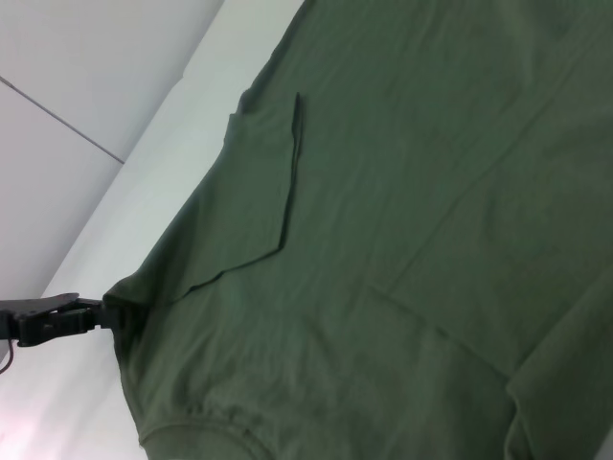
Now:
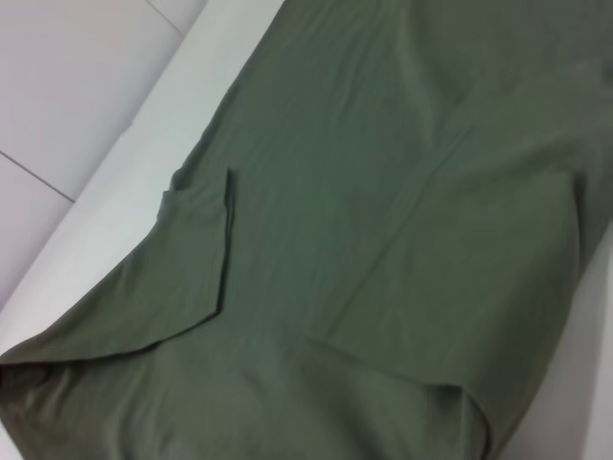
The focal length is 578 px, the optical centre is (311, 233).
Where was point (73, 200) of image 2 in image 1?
[122, 161]
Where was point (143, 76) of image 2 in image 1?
[193, 23]
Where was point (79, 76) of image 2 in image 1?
[126, 24]
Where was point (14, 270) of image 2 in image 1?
[64, 235]
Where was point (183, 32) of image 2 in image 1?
out of view
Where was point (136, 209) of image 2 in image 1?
[189, 181]
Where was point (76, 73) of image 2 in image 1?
[122, 21]
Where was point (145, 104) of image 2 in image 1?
[196, 56]
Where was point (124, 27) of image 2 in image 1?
out of view
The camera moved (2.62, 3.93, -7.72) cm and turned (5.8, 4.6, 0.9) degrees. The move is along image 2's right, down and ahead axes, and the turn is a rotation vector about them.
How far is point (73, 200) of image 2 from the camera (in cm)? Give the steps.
In image 1: (122, 161)
Lens distortion: small
With the camera's turn undone = (122, 161) rotated by (-5.8, -4.6, -0.9) degrees = (70, 222)
Parallax in y = 222 - 200 = 22 px
Pixels from centre = 222 - 233 = -11 px
Depth = (focal length * move down - pixels from centre * move ahead) / parallax = (578 * 3.93 - (-11) * (-7.72)) / 22 = (2271.54 - 84.92) / 22 = 2186.62 / 22 = 99.4 cm
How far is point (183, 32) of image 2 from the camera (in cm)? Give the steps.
In image 1: out of view, so can't triangulate
Depth: about 113.2 cm
